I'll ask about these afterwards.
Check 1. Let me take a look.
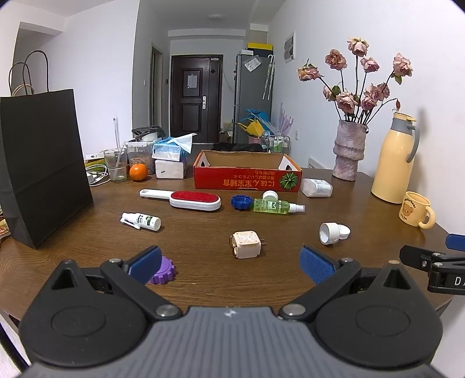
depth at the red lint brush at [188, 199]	0.523 m
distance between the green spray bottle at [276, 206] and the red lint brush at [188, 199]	0.211 m
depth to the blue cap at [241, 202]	0.538 m
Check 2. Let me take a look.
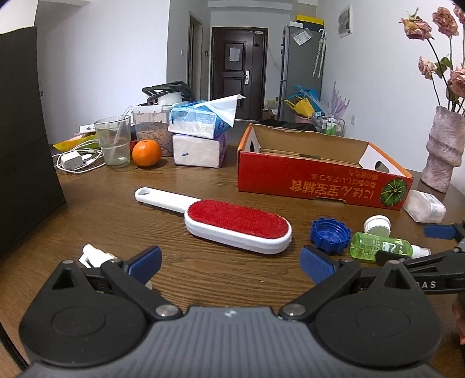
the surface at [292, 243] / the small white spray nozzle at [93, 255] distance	0.231 m
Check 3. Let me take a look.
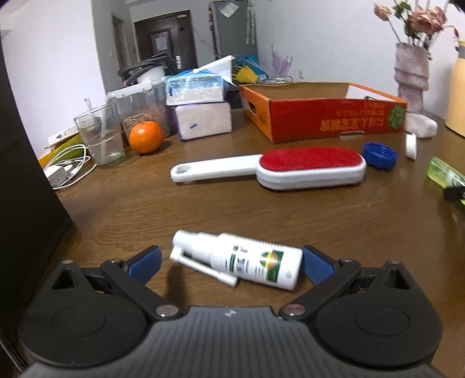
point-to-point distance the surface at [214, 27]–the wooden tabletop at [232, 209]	3.000 m
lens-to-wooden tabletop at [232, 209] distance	0.215 m
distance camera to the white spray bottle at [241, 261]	0.131 m
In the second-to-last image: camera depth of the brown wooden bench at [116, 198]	0.328 m
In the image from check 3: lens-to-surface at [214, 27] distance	2.237 m
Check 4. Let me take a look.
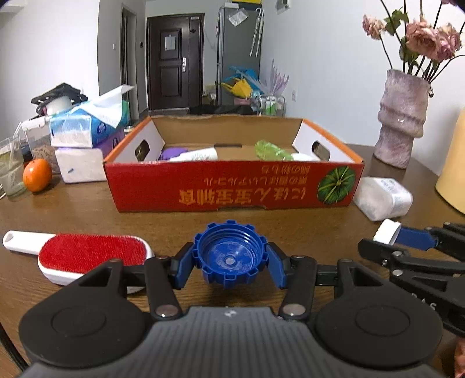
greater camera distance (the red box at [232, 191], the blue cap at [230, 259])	the red box
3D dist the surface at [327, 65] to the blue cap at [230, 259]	1.399 m
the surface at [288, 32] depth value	1.525 m
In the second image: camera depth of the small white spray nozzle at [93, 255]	0.187 m
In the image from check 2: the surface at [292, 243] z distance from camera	0.257 m
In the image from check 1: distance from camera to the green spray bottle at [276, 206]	0.516 m
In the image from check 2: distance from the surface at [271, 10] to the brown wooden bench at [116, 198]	4.814 m
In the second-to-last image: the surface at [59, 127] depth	2.009 m
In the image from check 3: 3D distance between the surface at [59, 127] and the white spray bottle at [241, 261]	3.002 m
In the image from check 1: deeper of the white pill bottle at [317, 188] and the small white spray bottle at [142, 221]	the white pill bottle
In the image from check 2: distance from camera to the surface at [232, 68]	4.026 m
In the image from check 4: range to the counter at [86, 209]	0.254 m
